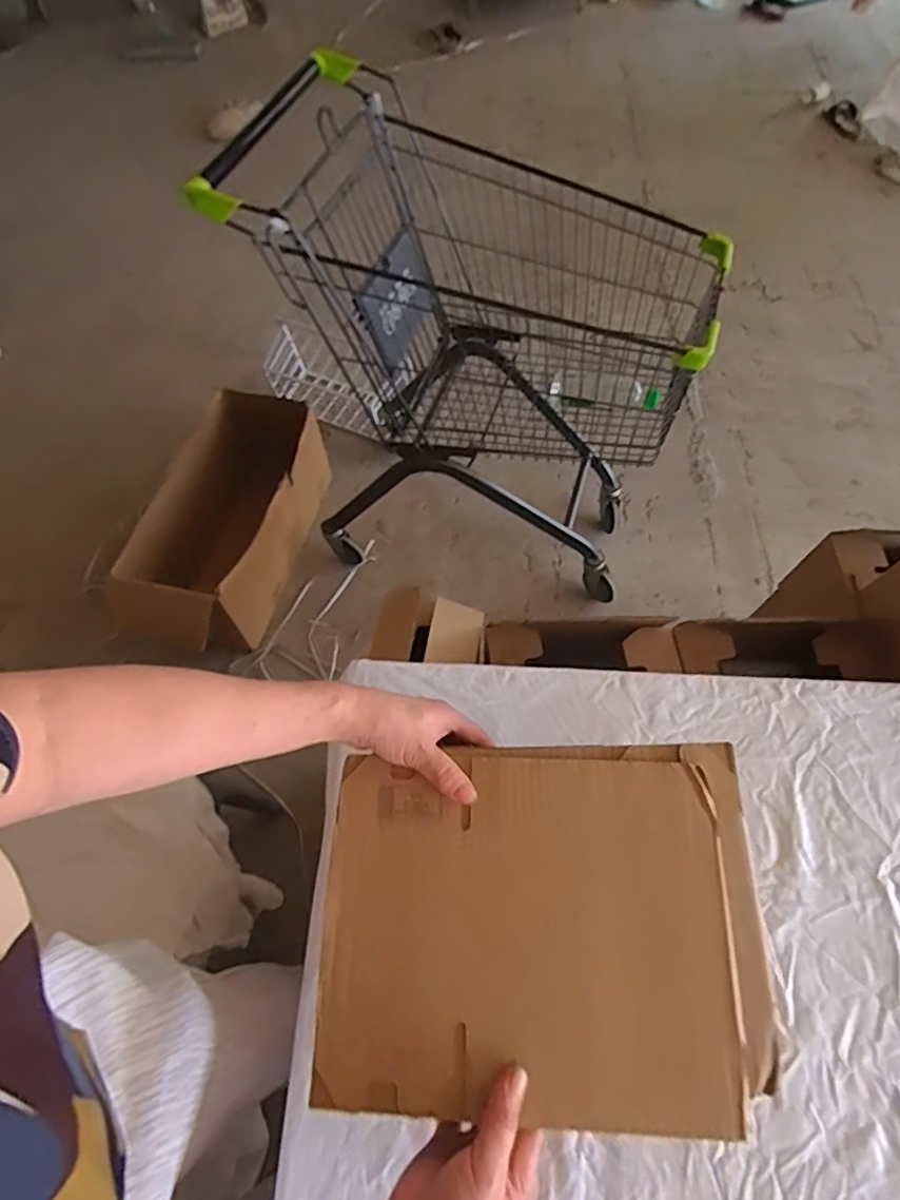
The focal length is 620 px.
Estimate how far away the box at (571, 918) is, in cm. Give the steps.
Opposite edges: (320, 947), (766, 947)
Actual span ~ 32.5 cm
Apparent span = 766 - 320 = 446 px
Distance from the camera = focal length * actual span / apparent span = 620 * 32.5 / 446 = 45.2 cm
